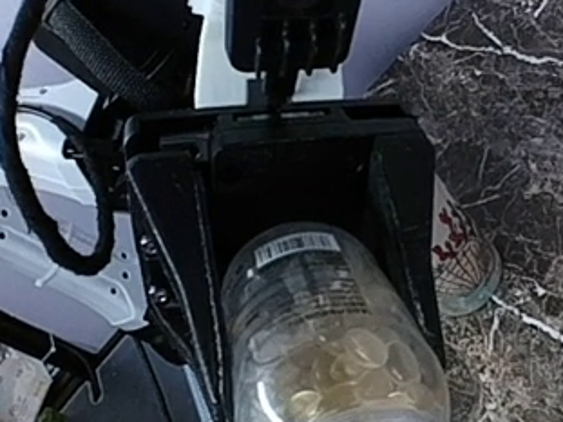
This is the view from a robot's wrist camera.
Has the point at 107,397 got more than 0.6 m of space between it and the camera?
yes

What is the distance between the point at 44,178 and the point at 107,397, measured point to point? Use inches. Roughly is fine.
approx 21 in

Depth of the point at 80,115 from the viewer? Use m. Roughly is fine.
It's 0.33 m away.

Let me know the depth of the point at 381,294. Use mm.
Its depth is about 149 mm.

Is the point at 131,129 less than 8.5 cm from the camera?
no

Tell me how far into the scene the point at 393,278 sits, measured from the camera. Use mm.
Looks like 175 mm.

